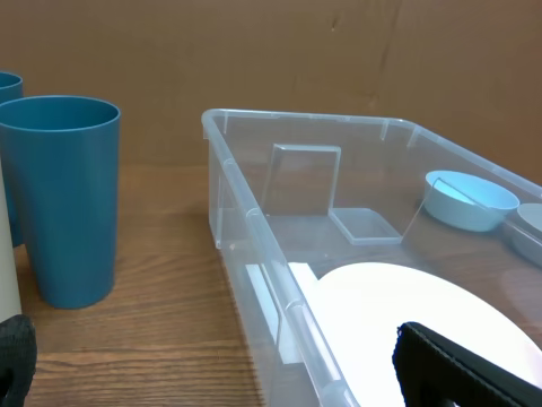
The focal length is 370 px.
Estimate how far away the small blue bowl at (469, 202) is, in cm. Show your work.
Real size ≈ 9.2 cm
Edges: (425, 188), (505, 215)
Size in the image = √((505 - 425)² + (215 - 188)²) = 84 px
Distance = focal length · real size / size in the image = 370 · 9.2 / 84 = 40.5 cm
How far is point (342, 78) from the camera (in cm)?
59.1
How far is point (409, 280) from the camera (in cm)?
35.4
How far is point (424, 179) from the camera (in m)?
0.432
